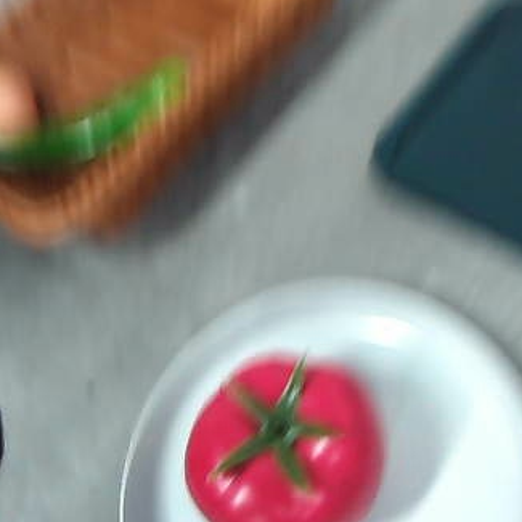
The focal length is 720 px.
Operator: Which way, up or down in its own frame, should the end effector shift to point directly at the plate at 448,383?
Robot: Move the gripper down.
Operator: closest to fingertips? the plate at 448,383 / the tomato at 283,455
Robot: The tomato is closer.
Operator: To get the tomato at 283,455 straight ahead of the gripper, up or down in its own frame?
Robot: You'd move down.
